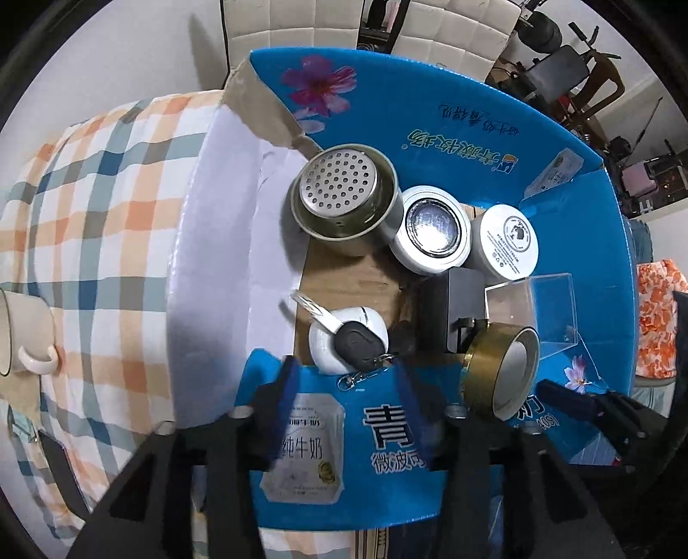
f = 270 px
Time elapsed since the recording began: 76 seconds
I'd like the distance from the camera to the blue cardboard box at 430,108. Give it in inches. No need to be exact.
5 inches
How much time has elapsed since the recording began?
76 seconds
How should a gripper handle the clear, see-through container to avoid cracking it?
Grip it gently by the sides
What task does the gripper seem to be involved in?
Picking or placing items in a box
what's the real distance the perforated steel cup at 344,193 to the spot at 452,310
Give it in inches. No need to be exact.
4 inches
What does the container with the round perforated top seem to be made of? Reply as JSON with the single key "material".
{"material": "metal"}
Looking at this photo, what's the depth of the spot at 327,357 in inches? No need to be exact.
7 inches
